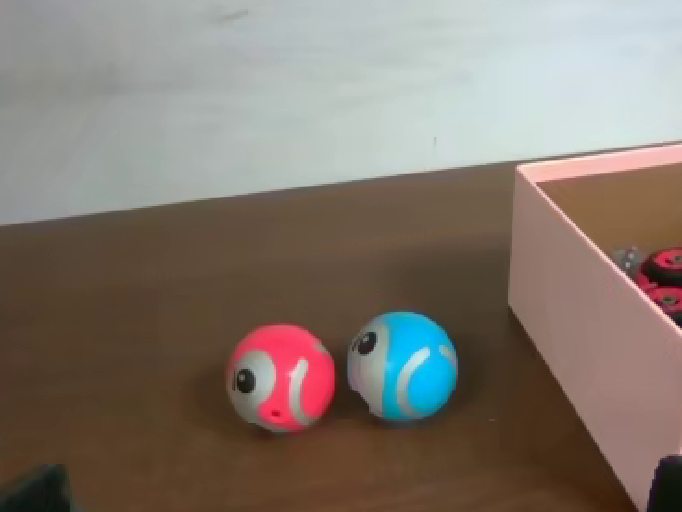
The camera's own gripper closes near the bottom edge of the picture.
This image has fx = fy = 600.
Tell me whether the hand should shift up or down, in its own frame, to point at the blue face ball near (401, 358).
down
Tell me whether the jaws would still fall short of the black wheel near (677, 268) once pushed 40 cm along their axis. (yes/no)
no
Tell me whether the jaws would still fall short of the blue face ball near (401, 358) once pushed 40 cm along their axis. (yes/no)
no
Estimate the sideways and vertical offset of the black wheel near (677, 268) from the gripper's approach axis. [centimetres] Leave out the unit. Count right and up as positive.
(+16.7, -6.5)
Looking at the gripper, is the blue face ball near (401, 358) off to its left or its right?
right
